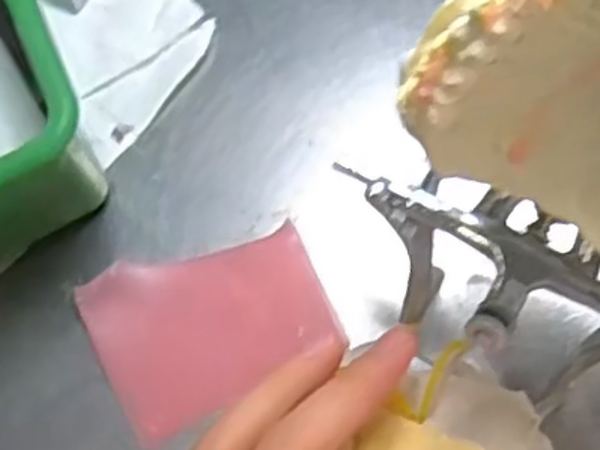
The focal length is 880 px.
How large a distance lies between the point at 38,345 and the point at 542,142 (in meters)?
0.192

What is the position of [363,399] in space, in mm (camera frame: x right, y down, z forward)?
(17, 46, 228)

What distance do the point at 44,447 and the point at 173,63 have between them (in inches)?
5.42

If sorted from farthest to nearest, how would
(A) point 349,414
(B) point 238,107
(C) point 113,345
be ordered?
(B) point 238,107 → (C) point 113,345 → (A) point 349,414

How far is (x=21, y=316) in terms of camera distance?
0.306 m

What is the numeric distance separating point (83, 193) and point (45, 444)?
8.1 centimetres

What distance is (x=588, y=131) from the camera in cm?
16.9

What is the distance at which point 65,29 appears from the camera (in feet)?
1.099

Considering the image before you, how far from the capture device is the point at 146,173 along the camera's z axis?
1.036ft

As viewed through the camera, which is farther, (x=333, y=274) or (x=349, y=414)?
(x=333, y=274)

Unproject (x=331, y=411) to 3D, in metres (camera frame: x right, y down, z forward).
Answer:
(0.008, 0.048, 0.225)

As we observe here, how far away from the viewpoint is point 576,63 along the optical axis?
159mm

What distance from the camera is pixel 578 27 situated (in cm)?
15.0

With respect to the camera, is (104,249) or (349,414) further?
(104,249)

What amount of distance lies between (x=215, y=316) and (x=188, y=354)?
0.049ft

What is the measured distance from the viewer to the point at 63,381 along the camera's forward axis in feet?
0.963

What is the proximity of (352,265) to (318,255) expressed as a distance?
0.012 metres

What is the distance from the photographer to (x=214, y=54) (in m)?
0.327

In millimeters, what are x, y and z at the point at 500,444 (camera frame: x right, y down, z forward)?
(60, 65, 254)

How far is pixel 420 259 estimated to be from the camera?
0.818ft

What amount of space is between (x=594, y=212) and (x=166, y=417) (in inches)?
6.25

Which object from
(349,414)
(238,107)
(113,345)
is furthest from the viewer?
(238,107)
